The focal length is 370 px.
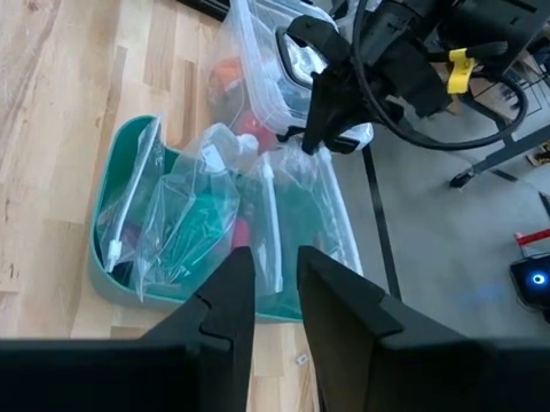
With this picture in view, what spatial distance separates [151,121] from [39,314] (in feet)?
0.741

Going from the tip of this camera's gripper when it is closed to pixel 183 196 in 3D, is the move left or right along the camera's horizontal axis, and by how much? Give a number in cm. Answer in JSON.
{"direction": "left", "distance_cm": 8.4}

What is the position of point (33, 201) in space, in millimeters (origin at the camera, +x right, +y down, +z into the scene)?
(-270, -5, 389)

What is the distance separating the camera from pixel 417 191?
2.286 meters

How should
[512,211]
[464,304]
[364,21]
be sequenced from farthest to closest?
[512,211] > [464,304] > [364,21]

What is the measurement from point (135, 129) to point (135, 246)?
134 millimetres

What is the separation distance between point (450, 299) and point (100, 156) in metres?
2.005

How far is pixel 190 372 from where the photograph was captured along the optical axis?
3.6cm

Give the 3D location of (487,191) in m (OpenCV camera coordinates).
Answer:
(1.495, -0.103, 2.783)

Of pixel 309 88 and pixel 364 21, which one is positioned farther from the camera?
pixel 309 88

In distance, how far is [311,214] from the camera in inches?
19.10

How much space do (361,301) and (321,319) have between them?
1.8 centimetres

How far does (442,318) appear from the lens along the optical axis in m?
1.917

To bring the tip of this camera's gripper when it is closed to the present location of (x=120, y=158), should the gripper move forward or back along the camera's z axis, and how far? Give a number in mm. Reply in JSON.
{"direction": "forward", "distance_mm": 248}

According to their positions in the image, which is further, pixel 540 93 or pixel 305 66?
pixel 540 93

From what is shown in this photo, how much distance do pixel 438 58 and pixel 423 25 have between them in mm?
35

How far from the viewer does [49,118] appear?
439mm

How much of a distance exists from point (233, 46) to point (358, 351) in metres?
0.538

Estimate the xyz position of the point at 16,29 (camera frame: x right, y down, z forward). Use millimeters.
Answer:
(-346, -238, 460)

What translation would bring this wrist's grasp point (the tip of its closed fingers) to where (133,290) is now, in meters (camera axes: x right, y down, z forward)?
(-0.116, 0.051, 0.185)

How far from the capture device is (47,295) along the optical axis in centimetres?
36.1

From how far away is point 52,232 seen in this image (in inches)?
15.27

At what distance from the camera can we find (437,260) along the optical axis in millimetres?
2102

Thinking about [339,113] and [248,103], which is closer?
[339,113]

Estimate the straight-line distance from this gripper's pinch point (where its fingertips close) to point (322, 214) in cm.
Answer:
37.0

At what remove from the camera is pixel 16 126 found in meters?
0.411

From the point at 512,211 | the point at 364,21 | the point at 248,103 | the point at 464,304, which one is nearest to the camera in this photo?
the point at 364,21
